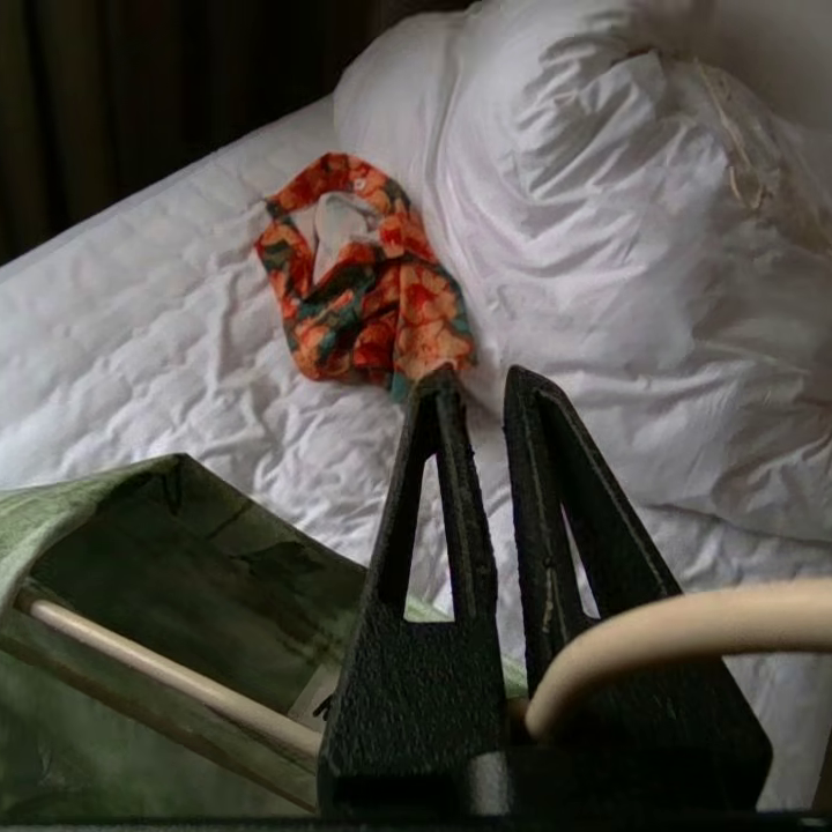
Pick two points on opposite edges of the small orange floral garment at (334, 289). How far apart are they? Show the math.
Actual size ≈ 22.2 cm
Edges: (281, 314), (429, 246)
Size in the image = sqrt((429 - 281)^2 + (314 - 246)^2) = 163 px
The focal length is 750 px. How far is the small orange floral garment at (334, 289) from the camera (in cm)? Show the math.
Distance from the camera = focal length * actual size / size in the image = 750 * 22.2 / 163 = 102.1 cm
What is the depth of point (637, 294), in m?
0.882
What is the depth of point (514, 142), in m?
0.914
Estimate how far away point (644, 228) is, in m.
0.873
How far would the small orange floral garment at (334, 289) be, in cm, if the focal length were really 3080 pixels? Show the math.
Distance from the camera = focal length * actual size / size in the image = 3080 * 22.2 / 163 = 419.5 cm
